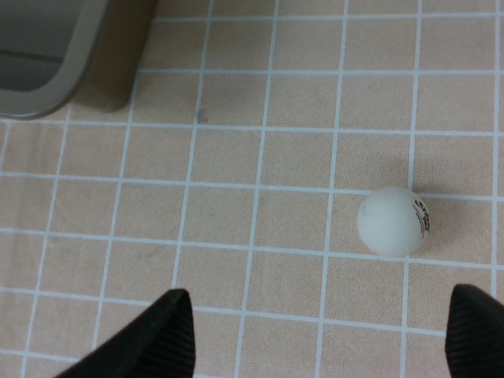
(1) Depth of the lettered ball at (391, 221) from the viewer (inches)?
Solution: I'd estimate 9.8 inches.
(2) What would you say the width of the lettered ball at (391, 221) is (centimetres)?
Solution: Probably around 3.8 centimetres.
